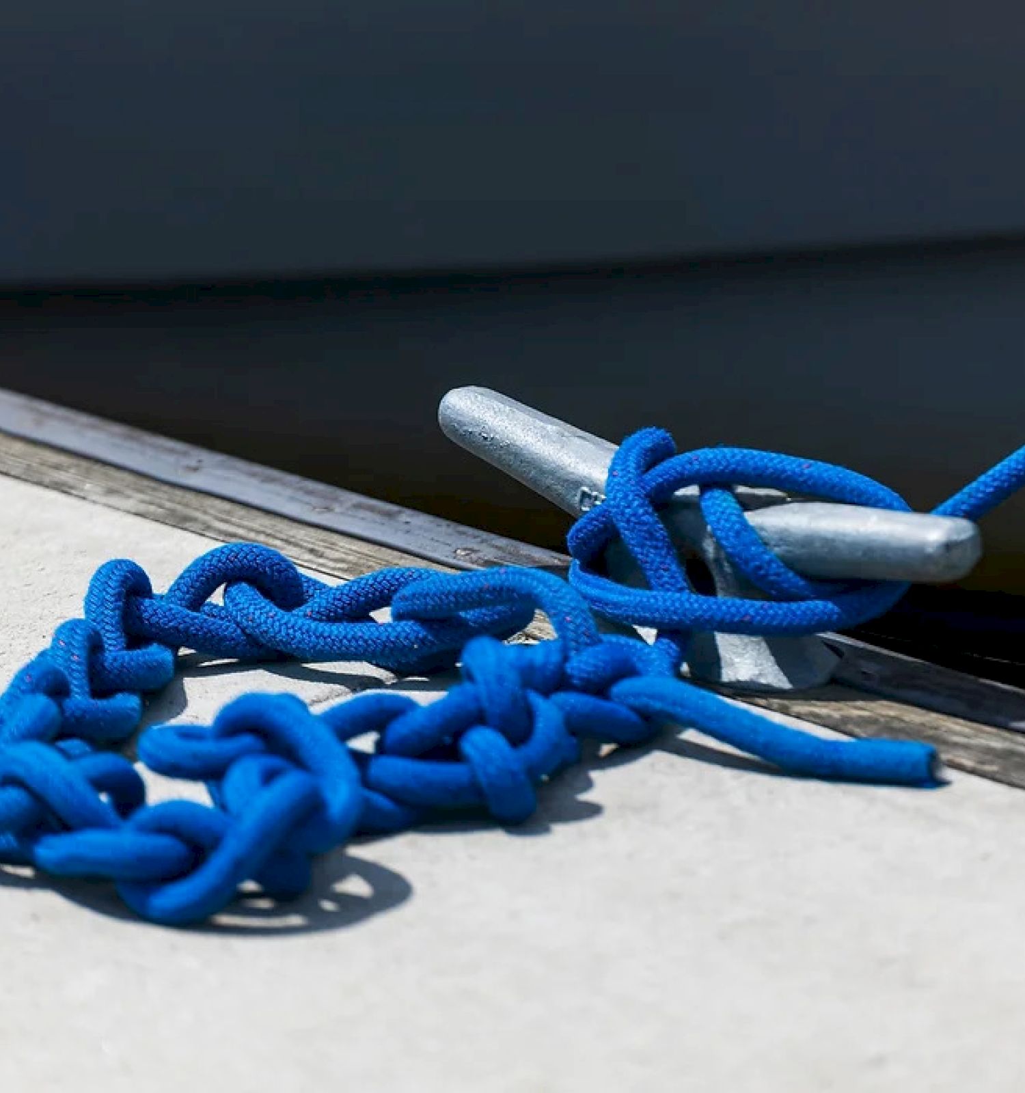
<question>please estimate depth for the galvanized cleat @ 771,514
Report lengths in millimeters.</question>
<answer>~918 mm</answer>
